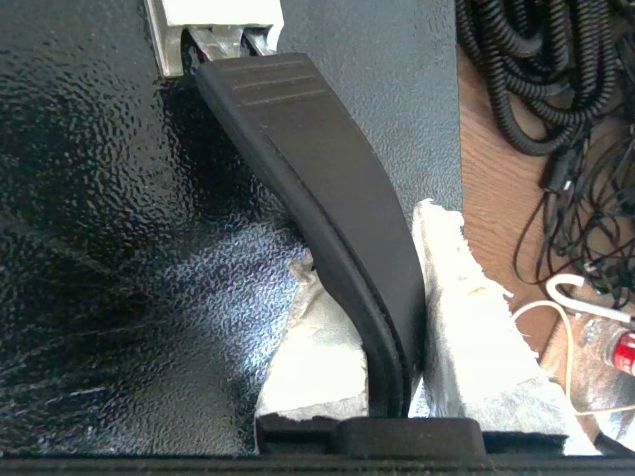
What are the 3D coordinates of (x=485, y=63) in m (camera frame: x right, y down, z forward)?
(0.194, -0.203, 0.480)

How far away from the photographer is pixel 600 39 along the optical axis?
1.688ft

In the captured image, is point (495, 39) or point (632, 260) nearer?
point (495, 39)

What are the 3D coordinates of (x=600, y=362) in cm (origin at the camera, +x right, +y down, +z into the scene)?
(51.2, 22.5, 72.9)

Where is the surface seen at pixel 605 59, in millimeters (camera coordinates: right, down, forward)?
(372, -231, 523)

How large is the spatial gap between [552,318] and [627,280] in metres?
0.16

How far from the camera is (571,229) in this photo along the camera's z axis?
630mm

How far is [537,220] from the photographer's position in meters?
0.62

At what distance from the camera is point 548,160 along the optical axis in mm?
589

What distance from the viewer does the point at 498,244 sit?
600mm

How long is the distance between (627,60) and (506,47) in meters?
0.26

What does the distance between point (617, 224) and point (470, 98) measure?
362mm

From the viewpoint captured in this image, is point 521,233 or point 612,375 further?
point 612,375

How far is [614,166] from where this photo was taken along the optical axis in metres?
0.62

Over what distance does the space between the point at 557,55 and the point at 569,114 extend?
9.1 cm

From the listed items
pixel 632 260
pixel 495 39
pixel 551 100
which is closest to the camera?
pixel 495 39

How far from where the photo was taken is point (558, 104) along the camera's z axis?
21.77 inches

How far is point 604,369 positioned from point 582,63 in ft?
1.80

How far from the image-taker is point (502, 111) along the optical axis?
50.4 cm

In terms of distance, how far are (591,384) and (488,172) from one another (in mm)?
479

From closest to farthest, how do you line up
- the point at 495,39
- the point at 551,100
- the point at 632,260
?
the point at 495,39
the point at 551,100
the point at 632,260

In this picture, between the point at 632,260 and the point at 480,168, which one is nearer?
the point at 480,168

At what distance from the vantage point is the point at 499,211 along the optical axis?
1.933ft
